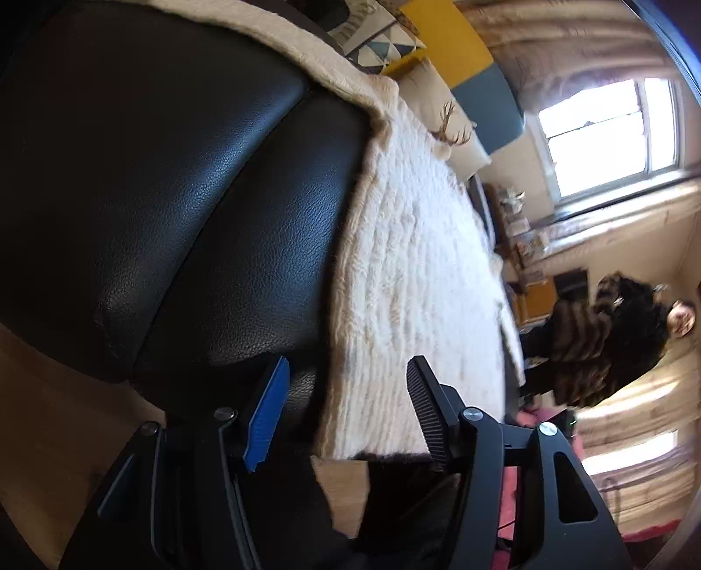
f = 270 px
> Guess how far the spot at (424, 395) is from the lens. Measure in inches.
3.7 in
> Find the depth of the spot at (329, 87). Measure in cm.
21.0 cm
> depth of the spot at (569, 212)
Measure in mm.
1246 mm
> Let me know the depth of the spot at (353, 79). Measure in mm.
241 mm
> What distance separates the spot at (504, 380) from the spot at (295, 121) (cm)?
55.4 cm
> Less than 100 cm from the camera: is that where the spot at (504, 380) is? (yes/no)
Yes
